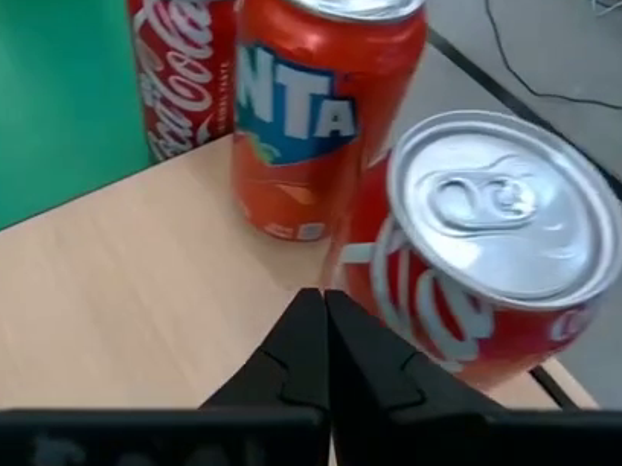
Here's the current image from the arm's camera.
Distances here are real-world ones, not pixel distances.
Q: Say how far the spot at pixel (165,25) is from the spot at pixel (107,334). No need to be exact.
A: Close to 14 centimetres.
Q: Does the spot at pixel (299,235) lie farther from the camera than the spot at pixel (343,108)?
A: Yes.
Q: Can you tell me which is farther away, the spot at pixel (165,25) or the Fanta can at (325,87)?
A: The spot at pixel (165,25) is deeper.
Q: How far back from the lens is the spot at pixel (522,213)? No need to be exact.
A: Around 14 centimetres.
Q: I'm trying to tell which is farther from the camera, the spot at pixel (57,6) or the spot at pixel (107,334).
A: That's the spot at pixel (57,6).
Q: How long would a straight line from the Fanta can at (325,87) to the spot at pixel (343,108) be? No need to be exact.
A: Somewhere around 1 centimetre.
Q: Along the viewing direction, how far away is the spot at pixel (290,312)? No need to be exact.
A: It's roughly 9 centimetres from the lens.
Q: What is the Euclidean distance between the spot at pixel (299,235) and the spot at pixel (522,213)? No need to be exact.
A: 11 centimetres or so.
